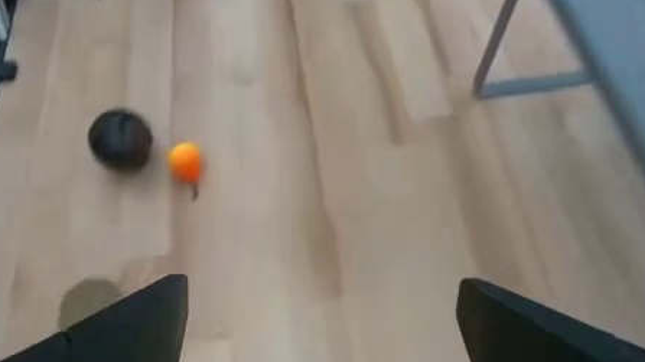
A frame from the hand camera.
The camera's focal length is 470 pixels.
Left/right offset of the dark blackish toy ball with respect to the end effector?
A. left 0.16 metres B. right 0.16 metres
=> A.
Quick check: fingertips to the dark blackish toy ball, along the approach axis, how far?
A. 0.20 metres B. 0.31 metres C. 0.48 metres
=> B.
